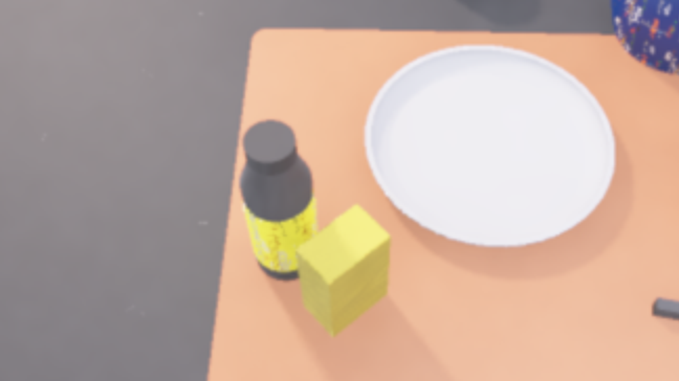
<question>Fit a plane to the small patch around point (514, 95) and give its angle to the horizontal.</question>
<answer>0°</answer>
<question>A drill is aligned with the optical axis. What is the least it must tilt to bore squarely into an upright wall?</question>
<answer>57°</answer>
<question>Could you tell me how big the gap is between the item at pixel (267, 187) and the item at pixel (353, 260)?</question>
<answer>1.7 centimetres</answer>
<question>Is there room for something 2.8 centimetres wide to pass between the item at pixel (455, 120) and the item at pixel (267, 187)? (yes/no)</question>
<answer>yes</answer>
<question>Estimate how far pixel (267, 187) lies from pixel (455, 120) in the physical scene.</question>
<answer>20.8 centimetres</answer>
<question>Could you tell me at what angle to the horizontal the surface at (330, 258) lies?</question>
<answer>0°</answer>
